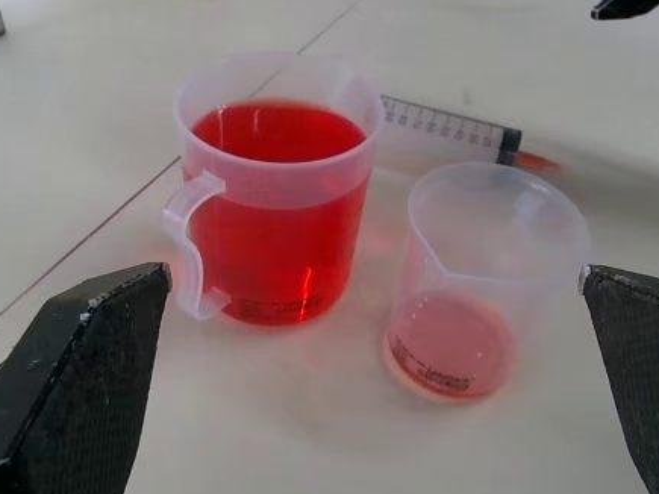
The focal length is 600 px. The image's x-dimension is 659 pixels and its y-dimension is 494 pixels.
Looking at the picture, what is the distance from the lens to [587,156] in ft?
1.407

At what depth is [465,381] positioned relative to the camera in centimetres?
26.8

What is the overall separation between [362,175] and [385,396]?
104mm

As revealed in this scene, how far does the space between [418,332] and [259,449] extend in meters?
0.085

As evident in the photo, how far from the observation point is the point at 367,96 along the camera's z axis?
27.6cm

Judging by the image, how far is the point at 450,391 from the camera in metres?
0.274

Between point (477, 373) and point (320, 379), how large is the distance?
0.237ft

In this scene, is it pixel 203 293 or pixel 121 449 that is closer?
pixel 121 449

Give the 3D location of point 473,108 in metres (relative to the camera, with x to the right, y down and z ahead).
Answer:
(0.110, -0.106, 0.457)

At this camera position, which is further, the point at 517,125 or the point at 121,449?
the point at 517,125

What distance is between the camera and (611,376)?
0.307 feet

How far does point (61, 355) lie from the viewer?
0.214 feet

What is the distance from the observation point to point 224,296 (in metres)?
0.283

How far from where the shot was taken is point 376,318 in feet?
1.012

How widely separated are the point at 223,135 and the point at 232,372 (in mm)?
113

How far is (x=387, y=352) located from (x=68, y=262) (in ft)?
0.571

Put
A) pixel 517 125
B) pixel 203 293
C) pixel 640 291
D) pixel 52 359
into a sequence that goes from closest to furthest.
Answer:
1. pixel 52 359
2. pixel 640 291
3. pixel 203 293
4. pixel 517 125

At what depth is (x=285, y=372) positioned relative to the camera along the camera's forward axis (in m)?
0.282

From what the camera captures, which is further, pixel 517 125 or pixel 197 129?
pixel 517 125

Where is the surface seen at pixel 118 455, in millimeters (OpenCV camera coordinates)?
(-27, 27, 77)

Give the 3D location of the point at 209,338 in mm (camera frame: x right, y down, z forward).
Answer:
(-58, 45, 290)

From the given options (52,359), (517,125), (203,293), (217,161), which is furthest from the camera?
(517,125)

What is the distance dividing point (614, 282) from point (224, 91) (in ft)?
0.742
